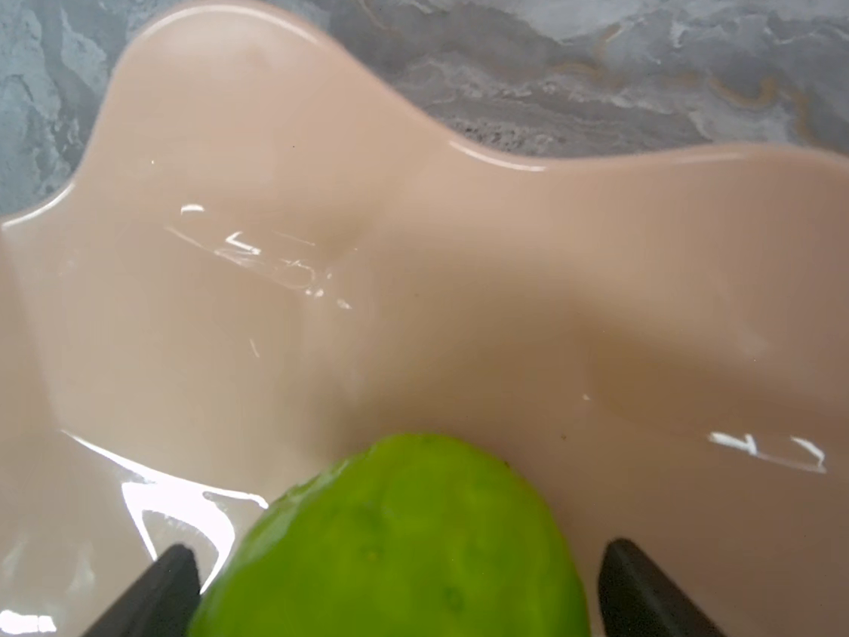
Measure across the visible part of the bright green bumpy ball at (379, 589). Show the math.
Physical size ~ 5.9 cm
Edge pixels: (210, 589), (582, 589)
Apparent size = 582 - 210 = 372 px
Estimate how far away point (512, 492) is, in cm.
8.9
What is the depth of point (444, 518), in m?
0.077
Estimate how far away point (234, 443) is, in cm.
12.5
